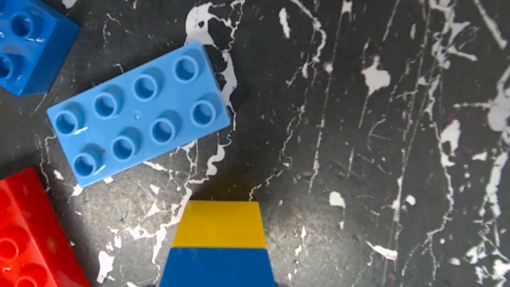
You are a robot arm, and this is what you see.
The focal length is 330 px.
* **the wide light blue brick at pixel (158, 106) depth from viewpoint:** 12.4 centimetres
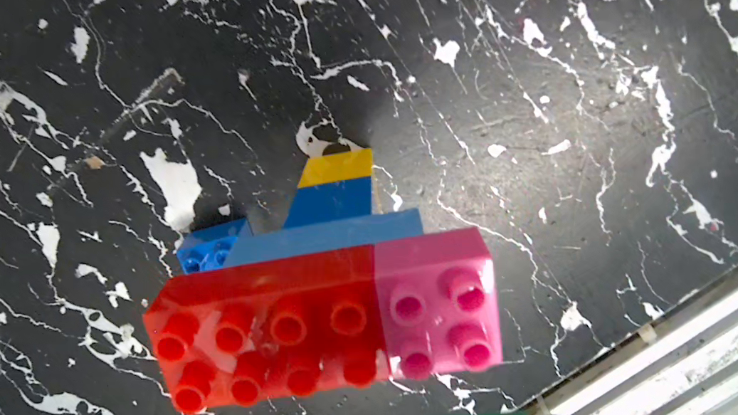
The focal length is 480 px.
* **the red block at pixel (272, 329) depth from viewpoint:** 12.4 centimetres
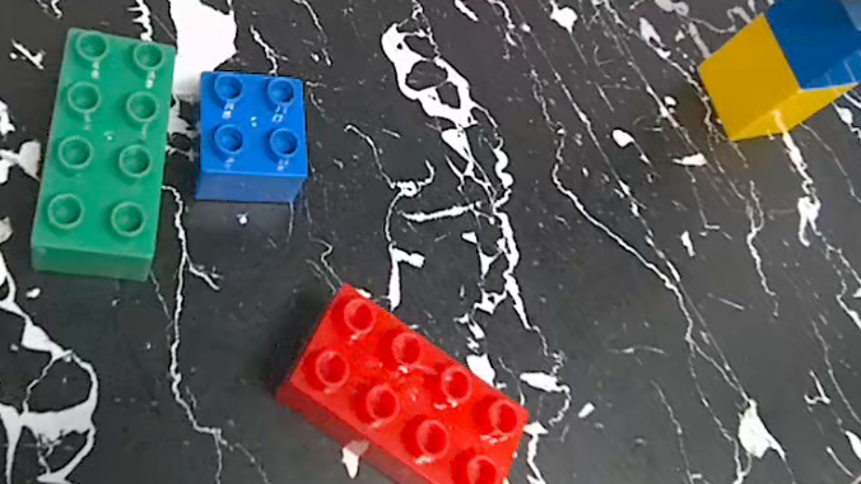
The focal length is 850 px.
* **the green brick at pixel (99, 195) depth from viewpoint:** 22.9 centimetres
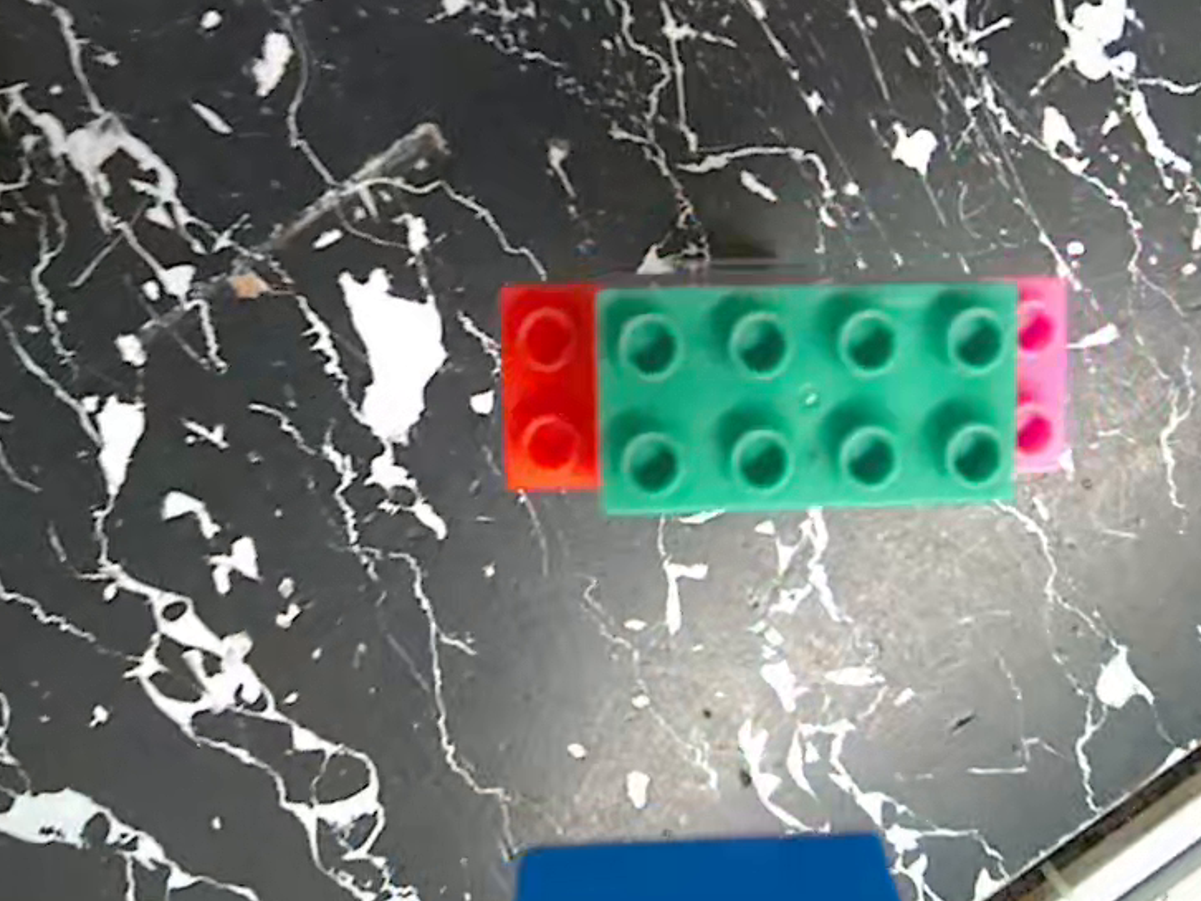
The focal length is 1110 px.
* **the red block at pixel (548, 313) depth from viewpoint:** 17.9 centimetres
